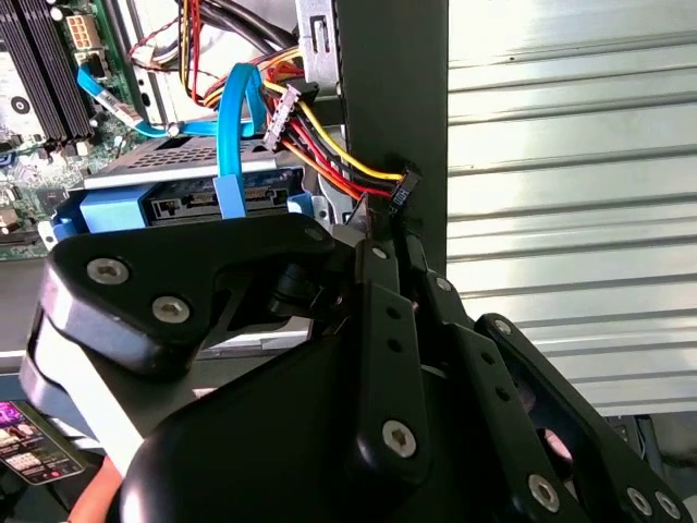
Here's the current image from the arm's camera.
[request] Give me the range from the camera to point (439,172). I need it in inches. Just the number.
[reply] 6.5
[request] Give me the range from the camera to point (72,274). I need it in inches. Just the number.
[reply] 2.7
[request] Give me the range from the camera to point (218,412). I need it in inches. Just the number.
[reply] 2.5
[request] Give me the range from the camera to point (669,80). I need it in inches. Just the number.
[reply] 12.2
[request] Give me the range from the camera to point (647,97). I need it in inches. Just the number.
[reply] 12.4
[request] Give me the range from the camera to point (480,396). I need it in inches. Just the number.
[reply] 3.3
